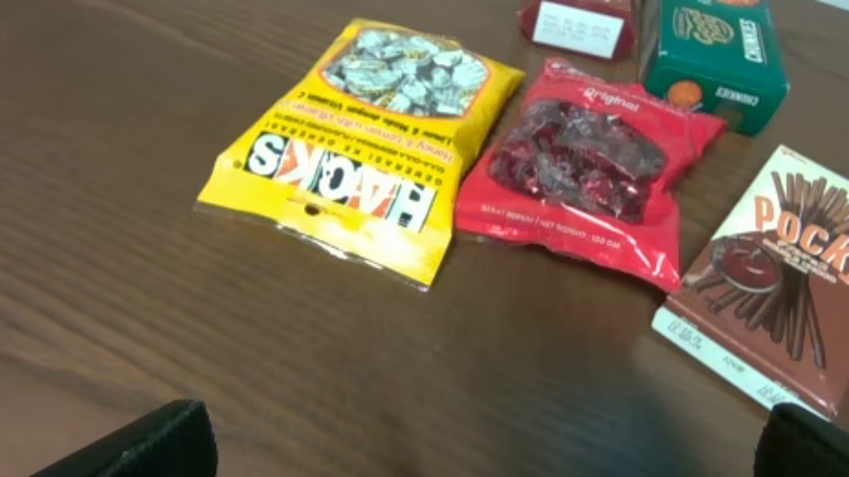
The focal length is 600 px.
Would a block dropped immediately to the image-left of the yellow packet at [352, 158] crowd the space between the yellow packet at [352, 158] and the red snack packet at [569, 188]? Answer: No
To extend this photo's scene beyond the red snack packet at [569, 188], continuing away from the gripper, should I add canvas on the right or left edge? Answer: Right
